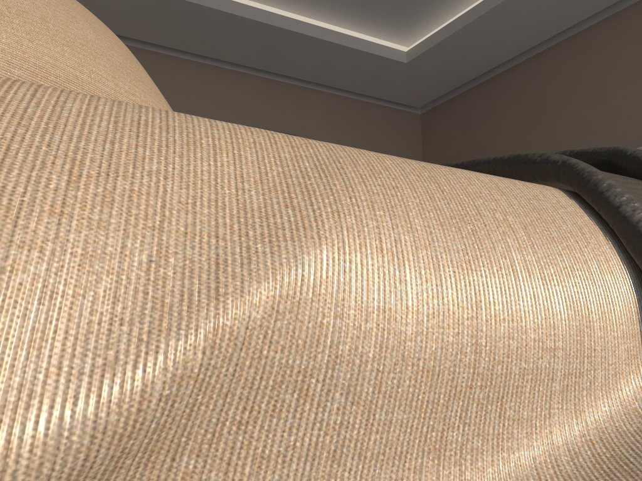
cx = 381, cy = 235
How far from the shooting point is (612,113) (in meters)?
3.31

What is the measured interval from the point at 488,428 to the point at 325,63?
12.6 ft

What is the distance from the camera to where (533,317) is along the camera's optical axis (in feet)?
1.04

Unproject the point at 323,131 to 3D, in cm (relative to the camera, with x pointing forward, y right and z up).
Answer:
(419, -44, 79)

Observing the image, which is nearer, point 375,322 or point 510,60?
point 375,322

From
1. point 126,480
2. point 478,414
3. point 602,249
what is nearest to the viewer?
point 126,480

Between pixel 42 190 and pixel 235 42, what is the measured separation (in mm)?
3721

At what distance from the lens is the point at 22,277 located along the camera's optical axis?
19cm

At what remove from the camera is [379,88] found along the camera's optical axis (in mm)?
4250

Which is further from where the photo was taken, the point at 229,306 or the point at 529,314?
the point at 529,314

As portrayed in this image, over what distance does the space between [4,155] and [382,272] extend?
6.5 inches

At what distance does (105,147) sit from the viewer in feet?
0.79

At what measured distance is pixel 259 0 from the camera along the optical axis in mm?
3481

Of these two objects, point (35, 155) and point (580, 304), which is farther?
point (580, 304)

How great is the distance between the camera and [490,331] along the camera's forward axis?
0.30m

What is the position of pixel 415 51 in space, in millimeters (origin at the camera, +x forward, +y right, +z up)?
(3841, 236, 1278)

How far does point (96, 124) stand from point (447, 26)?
3.65m

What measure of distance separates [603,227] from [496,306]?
155 mm

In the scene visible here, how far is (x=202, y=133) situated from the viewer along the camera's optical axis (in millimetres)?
286

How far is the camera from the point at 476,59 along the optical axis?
387cm

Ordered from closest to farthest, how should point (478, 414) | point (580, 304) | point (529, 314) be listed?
point (478, 414), point (529, 314), point (580, 304)

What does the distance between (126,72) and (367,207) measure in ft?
1.75

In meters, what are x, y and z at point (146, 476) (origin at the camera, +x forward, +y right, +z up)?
(0.21, -0.09, -0.09)
